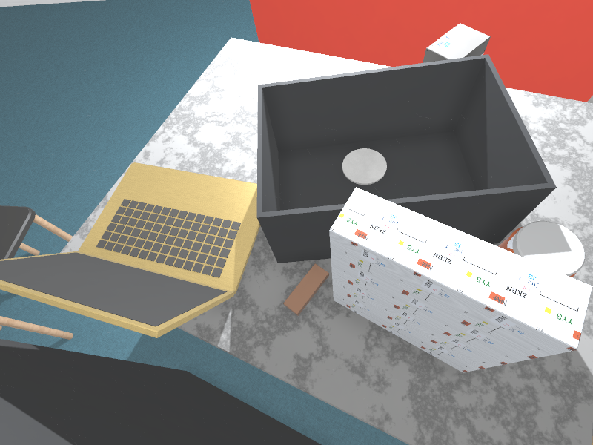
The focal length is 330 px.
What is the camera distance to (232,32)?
7.984ft

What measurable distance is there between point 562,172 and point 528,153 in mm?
241

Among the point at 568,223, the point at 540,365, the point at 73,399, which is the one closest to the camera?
the point at 540,365

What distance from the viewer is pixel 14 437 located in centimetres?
33.2

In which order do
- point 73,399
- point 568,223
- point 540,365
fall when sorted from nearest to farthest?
1. point 540,365
2. point 73,399
3. point 568,223

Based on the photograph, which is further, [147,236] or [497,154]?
[147,236]

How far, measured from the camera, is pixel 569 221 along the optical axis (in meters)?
0.563

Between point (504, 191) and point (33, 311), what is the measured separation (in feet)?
6.412

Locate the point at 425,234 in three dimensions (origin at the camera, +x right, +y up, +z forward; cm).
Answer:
(11.9, -1.1, 30.3)

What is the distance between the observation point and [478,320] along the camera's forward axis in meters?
0.299

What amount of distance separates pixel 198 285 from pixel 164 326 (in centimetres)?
17.8

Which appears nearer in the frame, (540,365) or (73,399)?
(540,365)

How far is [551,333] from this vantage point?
0.253m

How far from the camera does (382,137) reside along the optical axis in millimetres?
682

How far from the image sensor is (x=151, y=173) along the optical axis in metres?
0.705

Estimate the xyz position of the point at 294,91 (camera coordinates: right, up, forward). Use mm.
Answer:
(-3, 226, 569)

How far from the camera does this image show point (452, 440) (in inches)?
17.34

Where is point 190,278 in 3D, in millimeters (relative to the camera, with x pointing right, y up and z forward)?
(-188, -99, 581)

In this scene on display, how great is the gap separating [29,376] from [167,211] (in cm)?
33.5

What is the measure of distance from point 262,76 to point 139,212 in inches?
17.64

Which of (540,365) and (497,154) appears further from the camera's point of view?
(497,154)

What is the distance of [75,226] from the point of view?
5.803 feet

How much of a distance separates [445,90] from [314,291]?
422 mm
